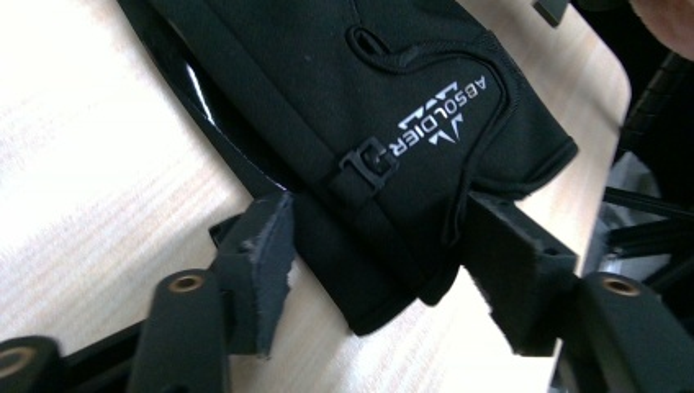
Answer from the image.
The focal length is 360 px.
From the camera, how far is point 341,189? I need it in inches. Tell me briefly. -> From where the picture was taken, point 341,189 is about 4.0 in away.
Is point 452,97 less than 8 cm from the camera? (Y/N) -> N
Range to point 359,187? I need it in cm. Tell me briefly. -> In camera coordinates, point 359,187 has a depth of 10.3 cm.
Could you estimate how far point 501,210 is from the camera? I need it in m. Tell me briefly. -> Point 501,210 appears at a camera distance of 0.084 m.
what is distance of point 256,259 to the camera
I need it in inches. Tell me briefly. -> From the viewpoint of this photo, point 256,259 is 2.5 in away.
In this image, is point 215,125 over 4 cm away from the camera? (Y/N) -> Y
